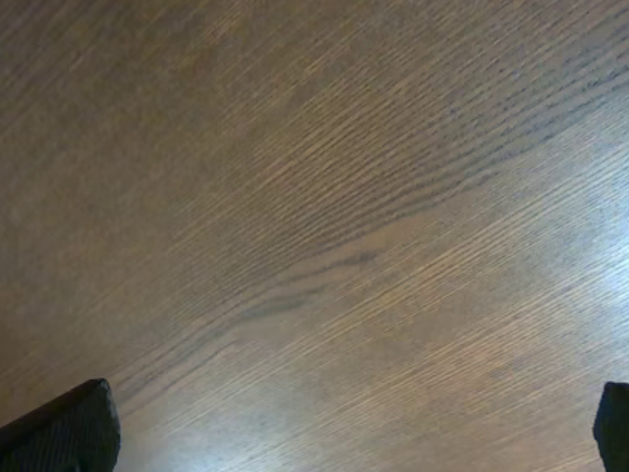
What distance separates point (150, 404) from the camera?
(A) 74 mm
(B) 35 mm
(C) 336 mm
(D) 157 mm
C

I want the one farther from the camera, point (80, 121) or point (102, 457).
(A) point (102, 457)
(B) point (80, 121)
B

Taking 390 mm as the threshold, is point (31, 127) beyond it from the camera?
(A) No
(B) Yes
A

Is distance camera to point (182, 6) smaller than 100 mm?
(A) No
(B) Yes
A

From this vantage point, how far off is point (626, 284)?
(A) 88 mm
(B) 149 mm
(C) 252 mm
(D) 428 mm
C

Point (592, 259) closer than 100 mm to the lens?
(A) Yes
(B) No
B

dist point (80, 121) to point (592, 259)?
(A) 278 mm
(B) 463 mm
A

